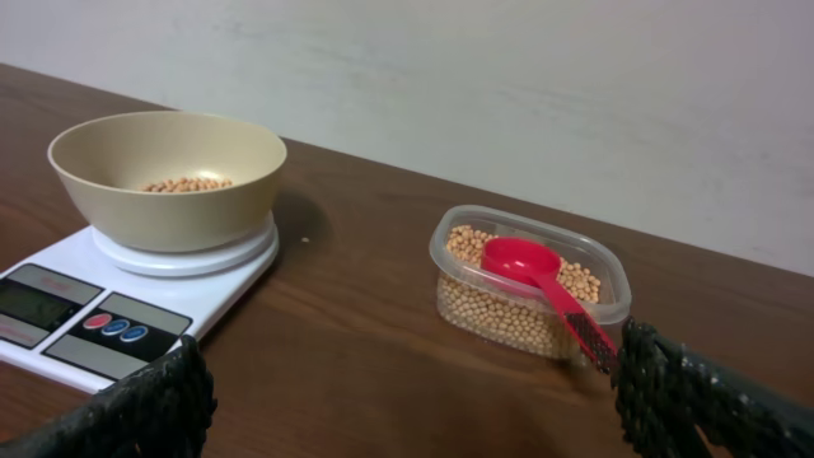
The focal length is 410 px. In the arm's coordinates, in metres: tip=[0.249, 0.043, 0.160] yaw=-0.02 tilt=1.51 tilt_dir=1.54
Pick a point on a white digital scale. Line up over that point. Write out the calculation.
White digital scale: at (103, 300)
Where the gripper would land: below the picture
Gap right in the picture: about -0.190 m
Gap up in the picture: about 0.158 m
Picture right, in the arm's axes = (cos(yaw), sin(yaw)) = (cos(-0.02), sin(-0.02)) = (1.000, -0.020)
Picture up, in the arm's axes = (-sin(yaw), cos(yaw)) = (0.020, 1.000)
Move = gap right * picture right + gap up * picture up = -0.190 * (1.000, -0.020) + 0.158 * (0.020, 1.000) = (-0.187, 0.162) m
New position = tip + move = (0.249, 0.043) + (-0.187, 0.162) = (0.062, 0.205) m
Distance to move = sqrt((-0.187)^2 + 0.162^2) = 0.247 m
Lined up already (within 0.02 m)? 0.247 >= 0.02, so no
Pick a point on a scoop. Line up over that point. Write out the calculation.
Scoop: at (515, 258)
Where the gripper would land: below the picture
Gap right in the picture: about 0.112 m
Gap up in the picture: about 0.233 m
Picture right, in the arm's axes = (cos(yaw), sin(yaw)) = (cos(-0.02), sin(-0.02)) = (1.000, -0.020)
Picture up, in the arm's axes = (-sin(yaw), cos(yaw)) = (0.020, 1.000)
Move = gap right * picture right + gap up * picture up = 0.112 * (1.000, -0.020) + 0.233 * (0.020, 1.000) = (0.117, 0.231) m
New position = tip + move = (0.249, 0.043) + (0.117, 0.231) = (0.366, 0.274) m
Distance to move = sqrt(0.117^2 + 0.231^2) = 0.259 m
Lined up already (within 0.02 m)? 0.259 >= 0.02, so no
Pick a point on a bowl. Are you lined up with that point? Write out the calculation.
Bowl: at (122, 152)
Where the gripper would land: below the picture
Gap right in the picture: about -0.241 m
Gap up in the picture: about 0.280 m
Picture right, in the arm's axes = (cos(yaw), sin(yaw)) = (cos(-0.02), sin(-0.02)) = (1.000, -0.020)
Picture up, in the arm's axes = (-sin(yaw), cos(yaw)) = (0.020, 1.000)
Move = gap right * picture right + gap up * picture up = -0.241 * (1.000, -0.020) + 0.280 * (0.020, 1.000) = (-0.235, 0.285) m
New position = tip + move = (0.249, 0.043) + (-0.235, 0.285) = (0.014, 0.328) m
Distance to move = sqrt((-0.235)^2 + 0.285^2) = 0.369 m
Lined up (within 0.02 m)? 0.369 >= 0.02, so no
